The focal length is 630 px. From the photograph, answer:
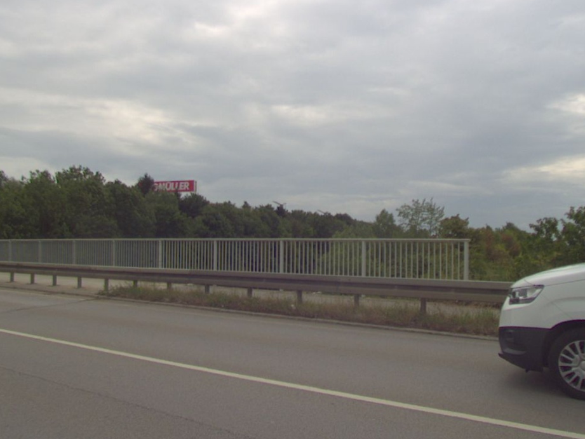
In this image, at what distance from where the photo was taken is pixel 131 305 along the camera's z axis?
43.1ft

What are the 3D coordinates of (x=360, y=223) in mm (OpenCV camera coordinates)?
(4185, 285, 39068)

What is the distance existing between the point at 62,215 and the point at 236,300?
6764 cm

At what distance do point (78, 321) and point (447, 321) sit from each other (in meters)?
6.25

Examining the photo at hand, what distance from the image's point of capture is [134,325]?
1040 centimetres

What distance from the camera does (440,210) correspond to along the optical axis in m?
45.4

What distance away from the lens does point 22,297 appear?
50.3ft

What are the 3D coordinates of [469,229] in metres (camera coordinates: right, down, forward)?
(14.17, 0.75, 51.09)

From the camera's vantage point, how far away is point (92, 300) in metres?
14.3

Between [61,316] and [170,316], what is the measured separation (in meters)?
2.12

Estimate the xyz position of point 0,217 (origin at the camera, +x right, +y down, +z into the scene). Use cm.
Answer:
(-3106, -18, 6693)

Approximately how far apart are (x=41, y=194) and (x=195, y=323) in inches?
2706

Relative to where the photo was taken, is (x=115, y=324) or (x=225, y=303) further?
(x=225, y=303)

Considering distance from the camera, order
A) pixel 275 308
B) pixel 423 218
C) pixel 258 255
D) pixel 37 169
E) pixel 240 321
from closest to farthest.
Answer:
pixel 240 321, pixel 275 308, pixel 258 255, pixel 423 218, pixel 37 169

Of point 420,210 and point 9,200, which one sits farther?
point 9,200

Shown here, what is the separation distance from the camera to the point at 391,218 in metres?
44.5

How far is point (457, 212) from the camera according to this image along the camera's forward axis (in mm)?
52054

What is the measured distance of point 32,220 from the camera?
70.2m

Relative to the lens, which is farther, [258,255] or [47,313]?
[258,255]

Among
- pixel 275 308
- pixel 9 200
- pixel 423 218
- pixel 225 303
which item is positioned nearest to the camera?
pixel 275 308

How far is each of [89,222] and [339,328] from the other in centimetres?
7427

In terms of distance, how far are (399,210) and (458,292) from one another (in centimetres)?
3608

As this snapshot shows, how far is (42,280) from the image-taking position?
65.3 ft
